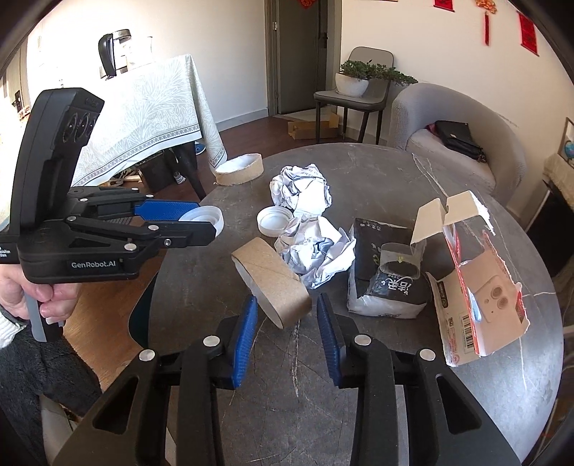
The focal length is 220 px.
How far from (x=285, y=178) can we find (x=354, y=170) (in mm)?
122

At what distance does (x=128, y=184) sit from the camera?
1.297 meters

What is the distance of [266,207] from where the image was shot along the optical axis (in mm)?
213

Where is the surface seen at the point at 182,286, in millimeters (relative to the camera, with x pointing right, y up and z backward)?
(-79, -34, -152)

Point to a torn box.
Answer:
[477,294]

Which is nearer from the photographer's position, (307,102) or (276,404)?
(276,404)

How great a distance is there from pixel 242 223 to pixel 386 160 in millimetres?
236

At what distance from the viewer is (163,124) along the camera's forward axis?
50.3cm

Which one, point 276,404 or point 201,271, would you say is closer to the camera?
point 276,404

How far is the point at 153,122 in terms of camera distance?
1.579 ft

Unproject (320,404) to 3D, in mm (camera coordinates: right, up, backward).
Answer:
(19, -91, -97)

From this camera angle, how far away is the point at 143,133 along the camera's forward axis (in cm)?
47.9

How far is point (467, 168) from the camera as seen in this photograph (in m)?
0.685

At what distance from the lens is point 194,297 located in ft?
0.477

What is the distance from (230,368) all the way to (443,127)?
1383 mm

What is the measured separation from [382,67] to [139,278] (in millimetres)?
1783

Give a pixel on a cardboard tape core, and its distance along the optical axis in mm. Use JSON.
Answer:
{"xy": [273, 283], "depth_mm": 111}

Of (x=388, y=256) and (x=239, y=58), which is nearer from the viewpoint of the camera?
(x=388, y=256)

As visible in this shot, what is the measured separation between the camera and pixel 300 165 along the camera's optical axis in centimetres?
27.1
